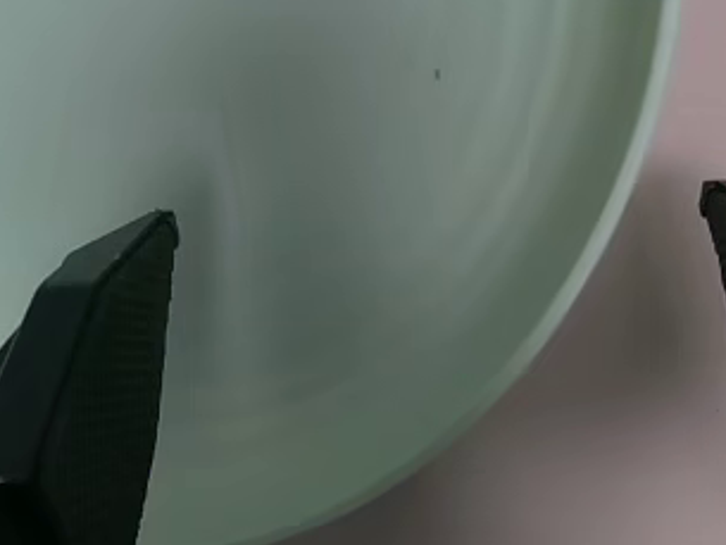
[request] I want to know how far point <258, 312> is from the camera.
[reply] 6.7 in.
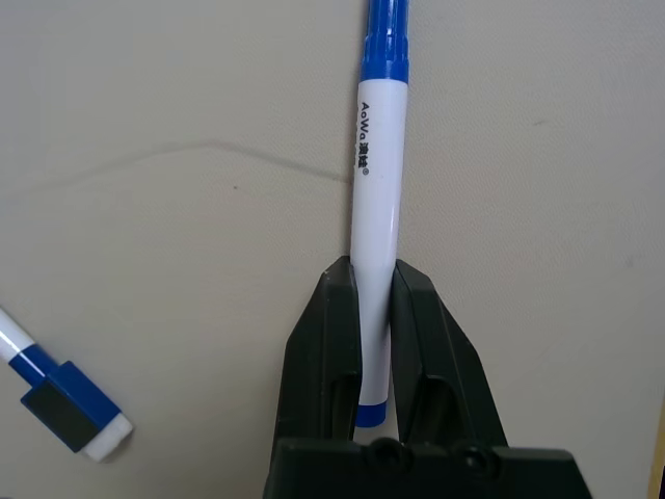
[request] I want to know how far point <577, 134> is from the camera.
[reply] 5.1 in.
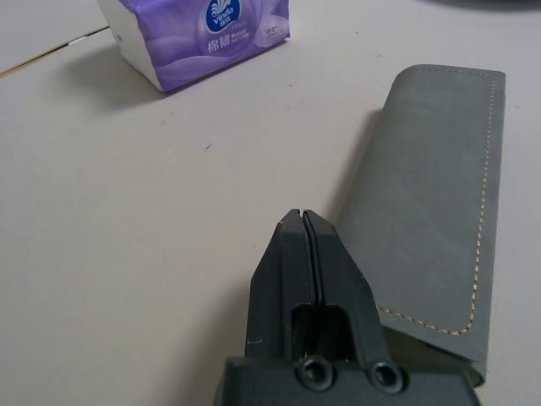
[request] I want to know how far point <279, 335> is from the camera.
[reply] 2.9 in.
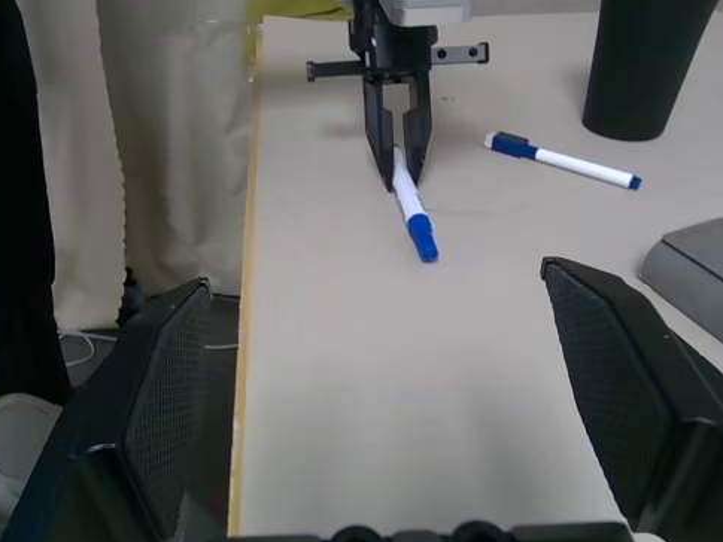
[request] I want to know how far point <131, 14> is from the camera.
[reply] 42.9 in.
